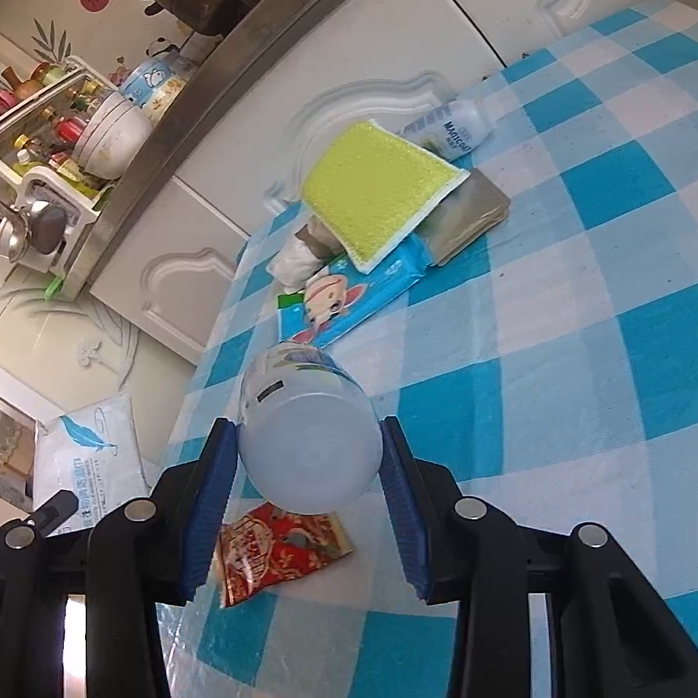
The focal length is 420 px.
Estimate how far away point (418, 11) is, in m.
0.312
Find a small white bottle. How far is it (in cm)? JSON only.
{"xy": [452, 130], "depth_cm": 26.8}
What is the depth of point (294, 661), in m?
0.145
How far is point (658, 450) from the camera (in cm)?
9.9
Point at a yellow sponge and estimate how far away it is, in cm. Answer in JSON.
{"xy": [377, 181], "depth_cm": 26.9}
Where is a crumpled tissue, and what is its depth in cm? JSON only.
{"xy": [296, 262], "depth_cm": 33.8}
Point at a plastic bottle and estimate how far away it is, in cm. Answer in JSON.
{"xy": [309, 439], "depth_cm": 10.2}
